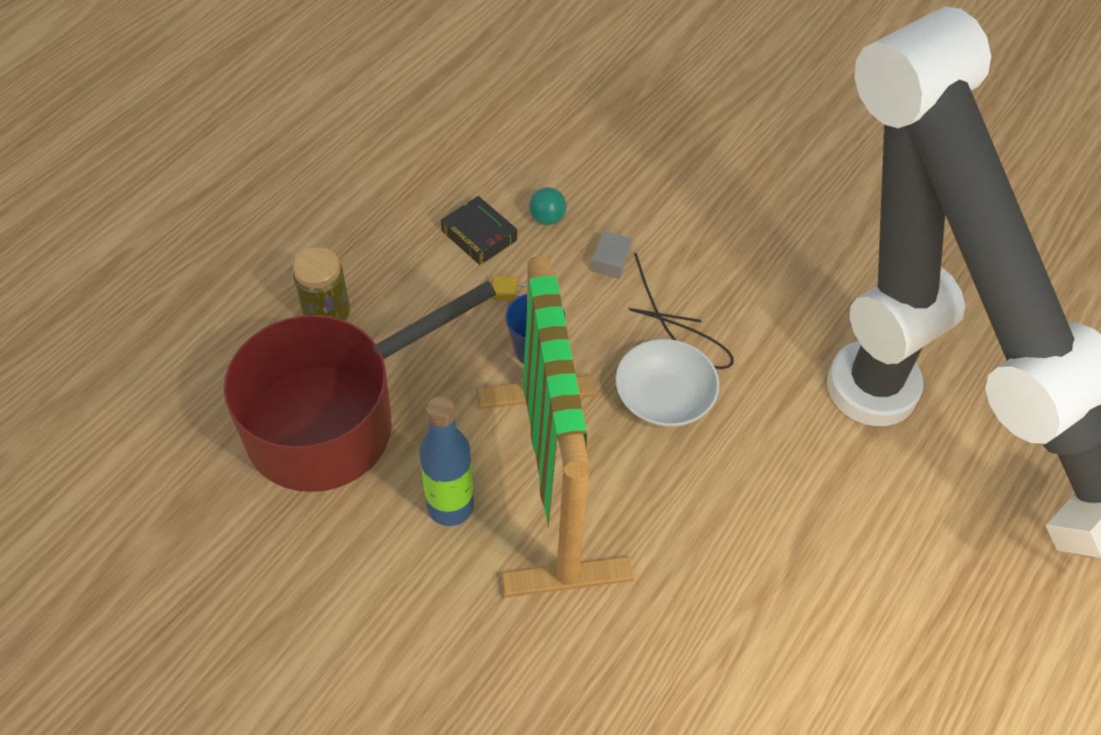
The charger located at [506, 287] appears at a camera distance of 166 centimetres.
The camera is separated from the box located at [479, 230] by 171 centimetres.
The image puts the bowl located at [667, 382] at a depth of 160 centimetres.
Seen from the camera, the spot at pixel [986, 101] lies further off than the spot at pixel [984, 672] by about 55 centimetres.
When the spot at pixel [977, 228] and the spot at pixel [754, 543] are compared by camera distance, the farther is the spot at pixel [754, 543].
